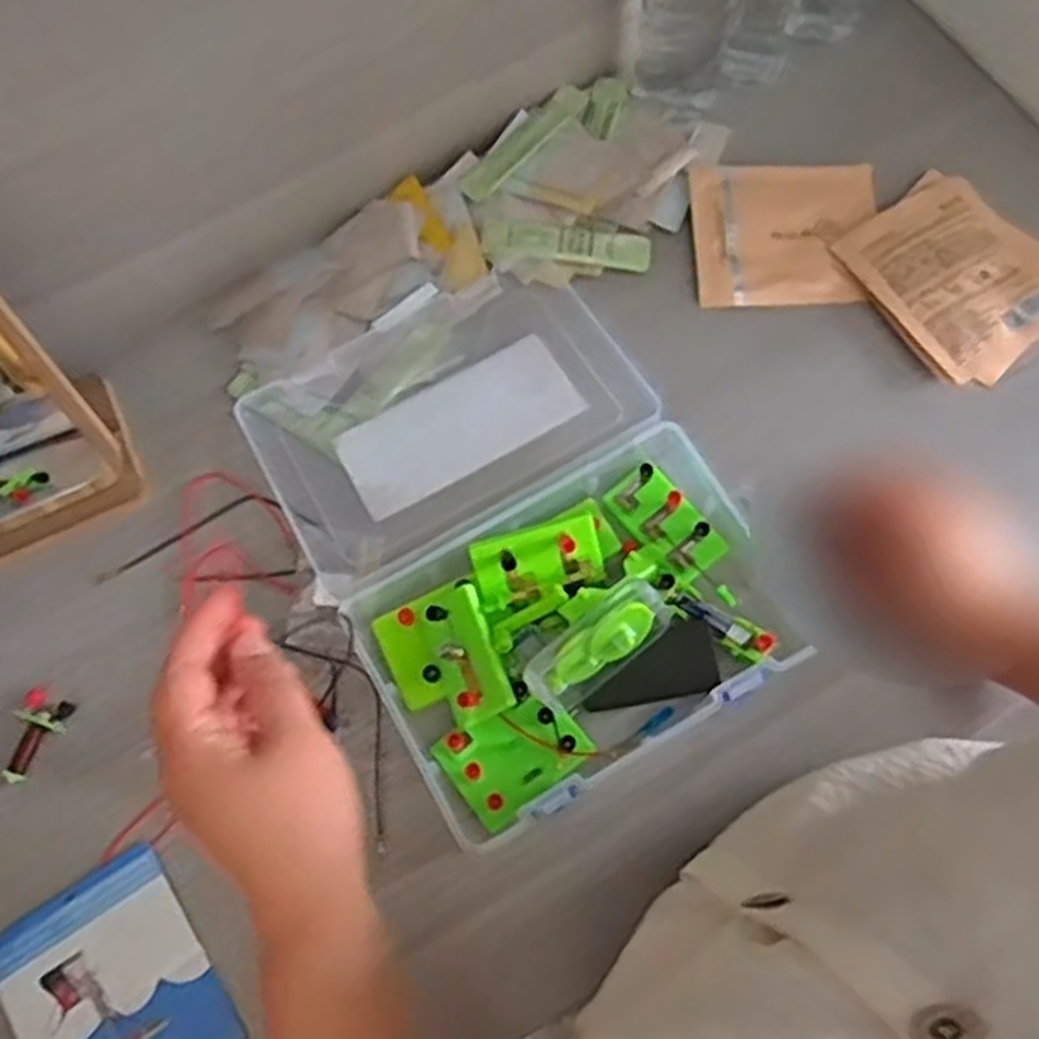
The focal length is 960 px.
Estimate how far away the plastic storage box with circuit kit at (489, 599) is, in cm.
57.3
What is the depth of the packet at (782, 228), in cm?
65.6
